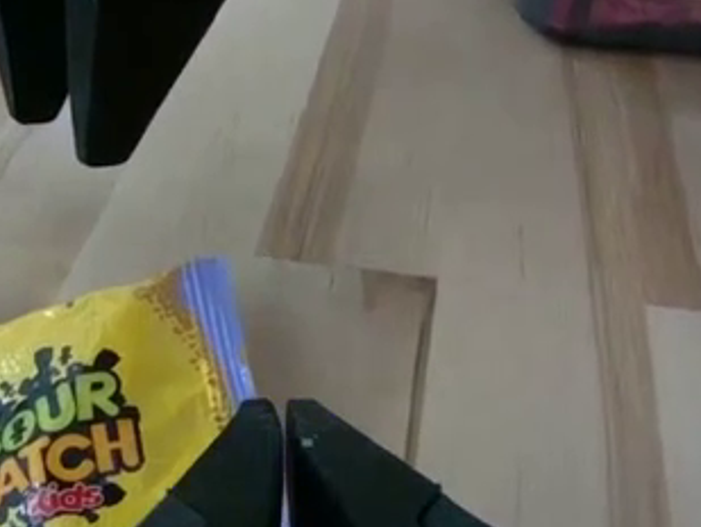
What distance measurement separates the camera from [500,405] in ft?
0.497

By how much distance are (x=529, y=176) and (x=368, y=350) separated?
72 mm

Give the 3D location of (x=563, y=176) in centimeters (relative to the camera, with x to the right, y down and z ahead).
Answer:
(5.3, -2.2, 20.2)

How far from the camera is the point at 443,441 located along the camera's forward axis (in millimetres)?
145

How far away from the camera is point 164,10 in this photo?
5.34 inches

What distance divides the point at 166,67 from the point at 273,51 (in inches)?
4.22

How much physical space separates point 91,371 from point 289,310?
48mm

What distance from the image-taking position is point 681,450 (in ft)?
0.481

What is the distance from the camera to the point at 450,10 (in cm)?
26.5

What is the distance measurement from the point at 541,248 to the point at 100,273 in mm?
105

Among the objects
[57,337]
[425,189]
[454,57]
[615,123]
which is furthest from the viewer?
[454,57]

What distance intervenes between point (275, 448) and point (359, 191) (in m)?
0.118

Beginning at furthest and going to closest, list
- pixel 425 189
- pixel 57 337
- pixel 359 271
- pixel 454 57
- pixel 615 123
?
pixel 454 57 > pixel 615 123 > pixel 425 189 > pixel 359 271 > pixel 57 337

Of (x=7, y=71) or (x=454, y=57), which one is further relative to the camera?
(x=454, y=57)

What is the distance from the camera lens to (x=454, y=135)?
215mm

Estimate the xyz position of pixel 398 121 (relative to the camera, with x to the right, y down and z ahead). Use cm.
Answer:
(1.2, -4.0, 21.9)

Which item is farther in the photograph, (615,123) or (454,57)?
(454,57)

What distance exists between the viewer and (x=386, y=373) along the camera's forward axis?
156 mm

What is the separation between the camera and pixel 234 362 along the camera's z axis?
146 mm

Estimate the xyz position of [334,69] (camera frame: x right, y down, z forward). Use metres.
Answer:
(-0.006, -0.061, 0.239)

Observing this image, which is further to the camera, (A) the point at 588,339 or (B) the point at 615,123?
(B) the point at 615,123

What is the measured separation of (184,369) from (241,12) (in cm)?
16.5

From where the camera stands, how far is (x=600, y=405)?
0.153 metres
